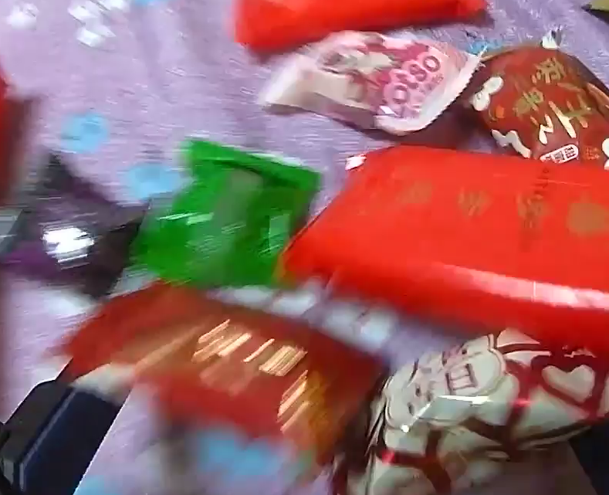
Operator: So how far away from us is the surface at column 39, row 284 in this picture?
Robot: About 144 mm
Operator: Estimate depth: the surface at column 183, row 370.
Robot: About 108 mm
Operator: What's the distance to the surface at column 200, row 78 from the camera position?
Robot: About 182 mm
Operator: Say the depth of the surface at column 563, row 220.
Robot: About 97 mm
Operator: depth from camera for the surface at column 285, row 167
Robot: About 144 mm
